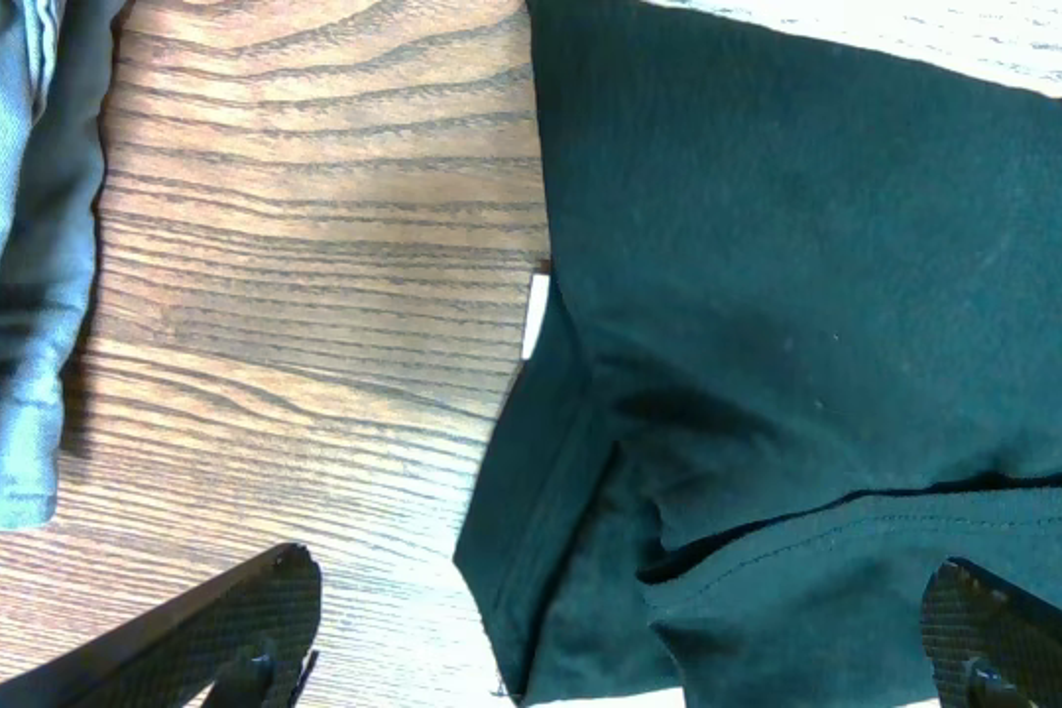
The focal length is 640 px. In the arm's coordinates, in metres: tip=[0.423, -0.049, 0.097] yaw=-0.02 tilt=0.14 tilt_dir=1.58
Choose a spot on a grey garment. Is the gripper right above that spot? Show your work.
Grey garment: at (48, 156)
Going straight down, the gripper lands at: (625, 369)
Offset right in the image ~ -0.150 m
Offset up in the image ~ 0.058 m
Image right, in the arm's axes = (cos(yaw), sin(yaw)) = (cos(-0.02), sin(-0.02)) = (1.000, -0.020)
Image up, in the arm's axes = (-sin(yaw), cos(yaw)) = (0.020, 1.000)
Move = offset right * image right + offset up * image up = -0.150 * (1.000, -0.020) + 0.058 * (0.020, 1.000) = (-0.149, 0.061) m
Target = tip + move = (0.423, -0.049) + (-0.149, 0.061) = (0.274, 0.012) m
Distance to move = sqrt((-0.149)**2 + 0.061**2) = 0.161 m
Lined up (within 0.02 m)? 0.161 >= 0.02, so no
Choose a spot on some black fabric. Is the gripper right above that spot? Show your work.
Black fabric: at (891, 364)
Going straight down, the gripper lands at: (625, 369)
Offset right in the image ~ 0.074 m
Offset up in the image ~ 0.004 m
Image right, in the arm's axes = (cos(yaw), sin(yaw)) = (cos(-0.02), sin(-0.02)) = (1.000, -0.020)
Image up, in the arm's axes = (-sin(yaw), cos(yaw)) = (0.020, 1.000)
Move = offset right * image right + offset up * image up = 0.074 * (1.000, -0.020) + 0.004 * (0.020, 1.000) = (0.074, 0.003) m
Target = tip + move = (0.423, -0.049) + (0.074, 0.003) = (0.497, -0.046) m
Distance to move = sqrt(0.074**2 + 0.003**2) = 0.074 m
Lined up (within 0.02 m)? 0.074 >= 0.02, so no
